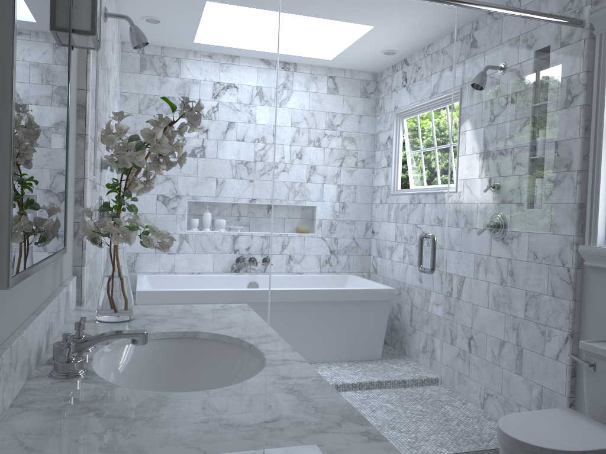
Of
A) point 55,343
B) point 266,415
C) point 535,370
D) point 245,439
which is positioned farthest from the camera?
point 535,370

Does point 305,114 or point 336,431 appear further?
point 305,114

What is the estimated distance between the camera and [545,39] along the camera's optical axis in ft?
20.2

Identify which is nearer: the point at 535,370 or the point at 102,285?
the point at 102,285

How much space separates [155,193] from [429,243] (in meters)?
3.26

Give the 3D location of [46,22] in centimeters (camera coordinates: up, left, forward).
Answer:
(45, 56, 115)

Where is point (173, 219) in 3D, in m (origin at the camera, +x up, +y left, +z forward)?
(0.09, 1.52, 6.19)

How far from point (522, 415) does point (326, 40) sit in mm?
6035

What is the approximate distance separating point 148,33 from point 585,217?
5.90 m

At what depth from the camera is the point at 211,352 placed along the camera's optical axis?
1525mm

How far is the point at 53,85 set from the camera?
4.14 ft

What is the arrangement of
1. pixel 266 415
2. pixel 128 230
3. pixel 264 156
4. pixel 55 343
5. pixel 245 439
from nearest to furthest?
pixel 245 439, pixel 266 415, pixel 55 343, pixel 128 230, pixel 264 156

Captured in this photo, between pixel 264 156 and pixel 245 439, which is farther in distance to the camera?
pixel 264 156

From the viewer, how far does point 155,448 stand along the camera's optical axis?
0.80 m

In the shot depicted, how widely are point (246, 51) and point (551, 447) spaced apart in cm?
619

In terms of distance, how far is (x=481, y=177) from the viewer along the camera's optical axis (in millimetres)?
5687

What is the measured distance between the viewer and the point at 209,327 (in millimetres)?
1620

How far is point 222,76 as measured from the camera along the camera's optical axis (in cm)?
690

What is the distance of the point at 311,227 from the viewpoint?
641cm

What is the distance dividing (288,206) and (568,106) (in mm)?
3355

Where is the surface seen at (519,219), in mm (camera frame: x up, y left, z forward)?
(81, -2209, 5346)

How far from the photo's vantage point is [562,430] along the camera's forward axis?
77.4 inches

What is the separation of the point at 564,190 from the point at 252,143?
360 centimetres
